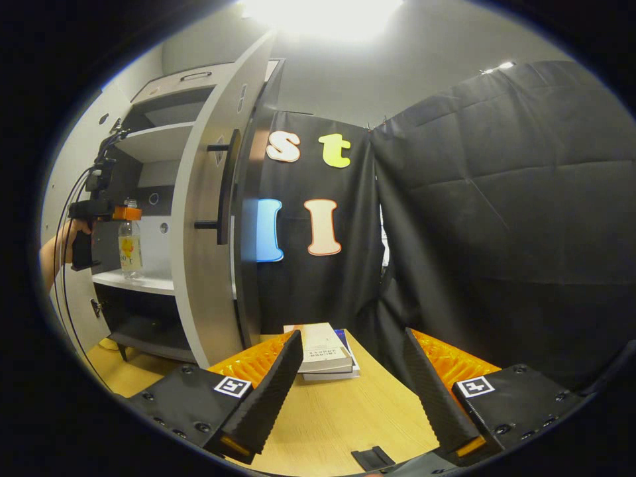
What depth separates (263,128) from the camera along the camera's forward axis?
21.15 inches

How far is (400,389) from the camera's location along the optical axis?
409 millimetres

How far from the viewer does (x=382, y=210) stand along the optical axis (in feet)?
3.630

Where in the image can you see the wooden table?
(339, 424)

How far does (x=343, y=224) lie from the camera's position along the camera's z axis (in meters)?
1.094

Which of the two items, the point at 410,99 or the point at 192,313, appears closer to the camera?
the point at 192,313

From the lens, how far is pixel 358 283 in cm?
107.3

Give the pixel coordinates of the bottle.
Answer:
(130, 246)

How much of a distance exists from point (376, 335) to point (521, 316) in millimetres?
834

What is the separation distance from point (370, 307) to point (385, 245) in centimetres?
40.4

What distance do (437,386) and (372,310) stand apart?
1121 millimetres

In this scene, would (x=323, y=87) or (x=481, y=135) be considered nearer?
(x=481, y=135)

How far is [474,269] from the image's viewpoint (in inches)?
21.94

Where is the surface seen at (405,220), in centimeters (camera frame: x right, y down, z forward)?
(40.8, -10.0, 92.5)

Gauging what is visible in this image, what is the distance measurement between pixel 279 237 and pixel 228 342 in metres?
0.712

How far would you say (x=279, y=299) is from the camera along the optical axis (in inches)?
37.25

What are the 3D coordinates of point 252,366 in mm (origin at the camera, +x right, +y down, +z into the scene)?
(-40, 79, 93)

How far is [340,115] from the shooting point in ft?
4.054

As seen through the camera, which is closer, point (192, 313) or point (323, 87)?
point (192, 313)
